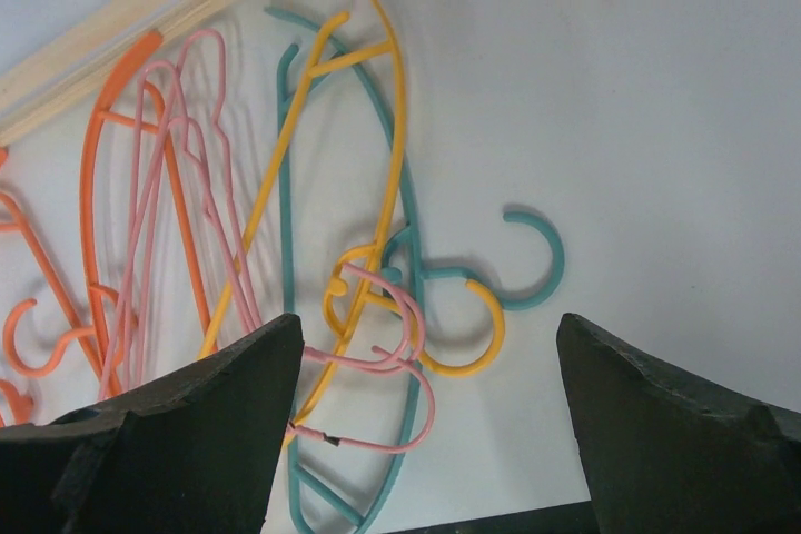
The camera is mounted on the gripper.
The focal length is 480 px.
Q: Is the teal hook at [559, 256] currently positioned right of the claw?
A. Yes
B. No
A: A
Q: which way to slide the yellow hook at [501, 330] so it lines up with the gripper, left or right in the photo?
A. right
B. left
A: B
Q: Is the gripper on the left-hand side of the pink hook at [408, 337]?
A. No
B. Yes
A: A
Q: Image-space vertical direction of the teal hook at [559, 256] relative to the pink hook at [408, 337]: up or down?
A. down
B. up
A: B
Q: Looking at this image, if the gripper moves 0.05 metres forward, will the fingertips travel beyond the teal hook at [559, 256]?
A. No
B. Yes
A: A
